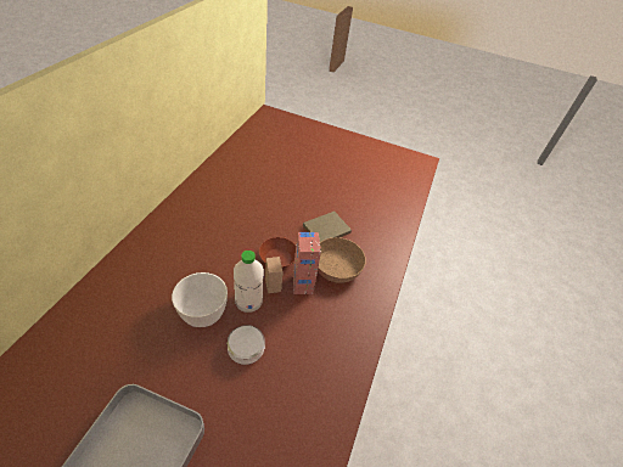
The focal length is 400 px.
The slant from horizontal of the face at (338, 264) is 0°.
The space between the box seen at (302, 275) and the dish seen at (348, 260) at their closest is 1 centimeter.
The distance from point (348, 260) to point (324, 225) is 14 centimeters.
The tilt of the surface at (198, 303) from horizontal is 0°.
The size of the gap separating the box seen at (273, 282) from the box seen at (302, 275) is 3 centimeters.
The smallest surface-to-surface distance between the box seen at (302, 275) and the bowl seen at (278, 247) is 1 centimeter.
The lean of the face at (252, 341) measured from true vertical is 90°.
